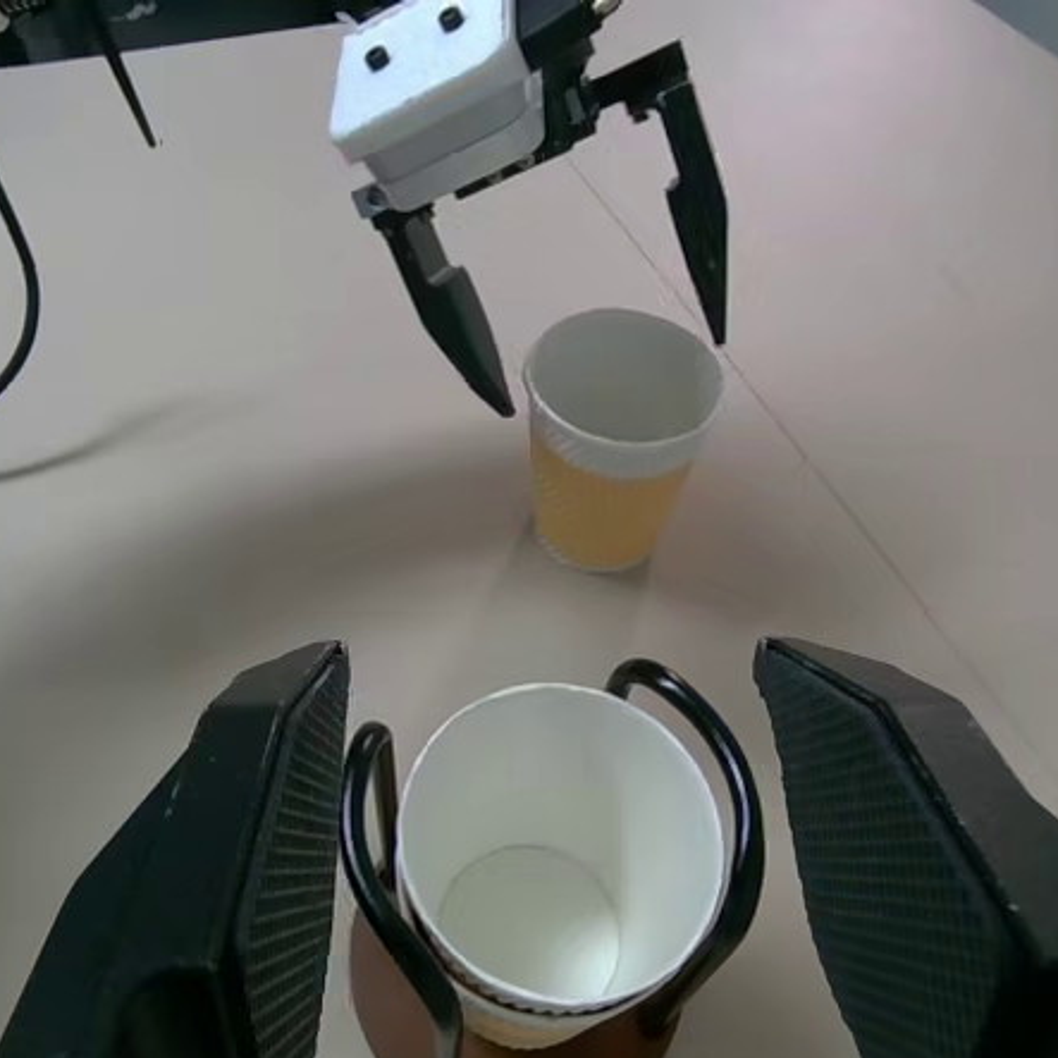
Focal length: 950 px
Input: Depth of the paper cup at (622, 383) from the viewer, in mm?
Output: 362 millimetres, roughly.
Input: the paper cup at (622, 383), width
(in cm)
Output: 6.2 centimetres
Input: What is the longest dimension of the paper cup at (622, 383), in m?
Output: About 0.099 metres.
